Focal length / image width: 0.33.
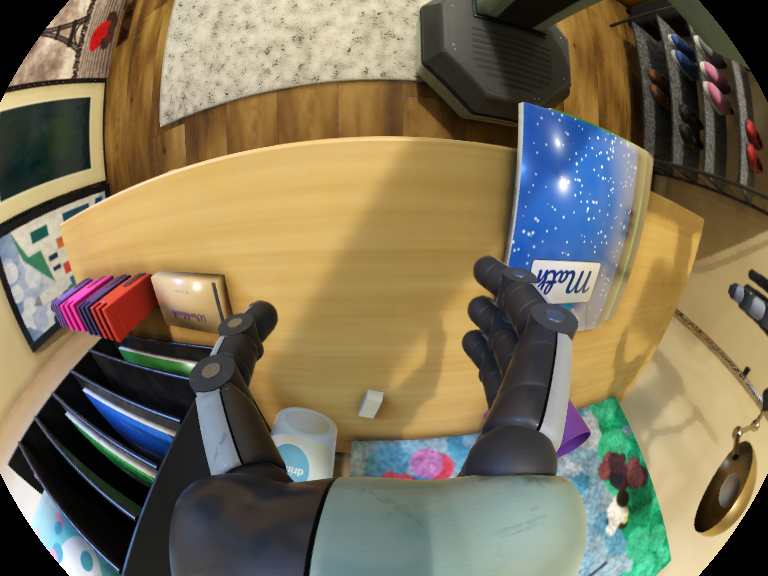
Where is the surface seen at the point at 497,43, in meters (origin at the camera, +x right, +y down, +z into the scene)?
(0.325, -0.700, 0.444)

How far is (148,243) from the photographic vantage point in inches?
8.77

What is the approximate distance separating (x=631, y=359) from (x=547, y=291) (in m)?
0.383

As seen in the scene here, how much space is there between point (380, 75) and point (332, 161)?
2.662 ft

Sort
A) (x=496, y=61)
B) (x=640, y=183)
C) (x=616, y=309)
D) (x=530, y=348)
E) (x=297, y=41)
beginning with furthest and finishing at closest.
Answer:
(x=297, y=41), (x=496, y=61), (x=616, y=309), (x=640, y=183), (x=530, y=348)

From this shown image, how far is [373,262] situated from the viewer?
0.244 metres

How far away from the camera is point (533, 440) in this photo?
0.115 ft

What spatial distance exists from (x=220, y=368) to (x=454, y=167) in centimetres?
22.1

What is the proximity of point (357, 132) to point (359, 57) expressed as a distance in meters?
0.304

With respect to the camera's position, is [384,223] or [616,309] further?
[616,309]

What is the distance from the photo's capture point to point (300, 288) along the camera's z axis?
256 millimetres

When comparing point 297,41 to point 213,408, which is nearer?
point 213,408

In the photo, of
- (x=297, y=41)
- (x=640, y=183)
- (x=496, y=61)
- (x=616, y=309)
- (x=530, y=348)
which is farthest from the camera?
(x=297, y=41)

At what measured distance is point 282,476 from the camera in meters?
0.051

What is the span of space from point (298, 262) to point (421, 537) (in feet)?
0.806

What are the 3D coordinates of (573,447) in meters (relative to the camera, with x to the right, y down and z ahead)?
(0.330, 0.278, 0.300)

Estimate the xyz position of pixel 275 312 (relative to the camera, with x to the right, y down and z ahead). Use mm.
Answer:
(-59, 13, 131)

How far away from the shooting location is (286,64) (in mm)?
648

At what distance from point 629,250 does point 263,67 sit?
1.183 meters

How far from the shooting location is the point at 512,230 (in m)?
0.214

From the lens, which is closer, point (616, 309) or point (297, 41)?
point (616, 309)

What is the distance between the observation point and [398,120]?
2.574ft

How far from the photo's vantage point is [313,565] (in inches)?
0.61
